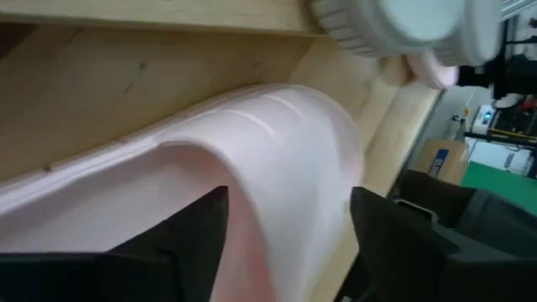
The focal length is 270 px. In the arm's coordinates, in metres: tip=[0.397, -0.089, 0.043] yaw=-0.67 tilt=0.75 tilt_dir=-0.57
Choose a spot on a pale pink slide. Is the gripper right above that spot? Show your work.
Pale pink slide: at (278, 130)
Spot straight below the gripper: (274, 191)
Gap right in the image ≈ 0.011 m
Gap up in the image ≈ 0.025 m
Image right, in the arm's axes = (cos(yaw), sin(yaw)) = (cos(-0.67), sin(-0.67)) = (0.784, -0.621)
Image up, in the arm's axes = (-sin(yaw), cos(yaw)) = (0.621, 0.784)
Move = gap right · image right + gap up · image up = 0.011 · (0.784, -0.621) + 0.025 · (0.621, 0.784) = (0.024, 0.013) m
New position = tip + move = (0.397, -0.089) + (0.024, 0.013) = (0.421, -0.076) m
Length of the move = √(0.024² + 0.013²) = 0.027 m
Lined up (within 0.02 m)? 0.027 ≥ 0.02, so no
